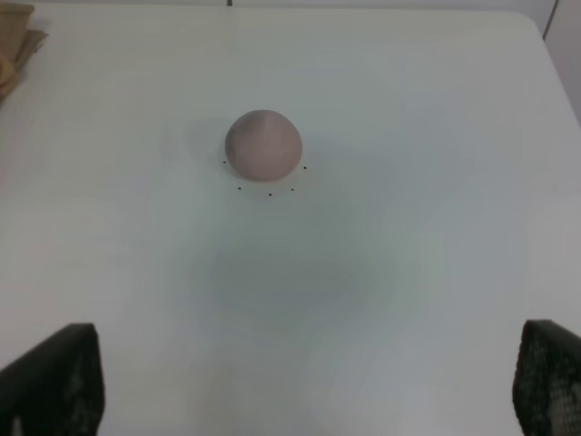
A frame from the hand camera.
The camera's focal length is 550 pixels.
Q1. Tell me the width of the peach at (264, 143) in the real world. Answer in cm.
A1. About 6.9 centimeters.

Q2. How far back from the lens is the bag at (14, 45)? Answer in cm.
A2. About 59.5 centimeters.

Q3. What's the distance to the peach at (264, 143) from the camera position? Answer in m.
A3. About 0.467 meters.

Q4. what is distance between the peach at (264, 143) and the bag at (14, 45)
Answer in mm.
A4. About 326 millimeters.

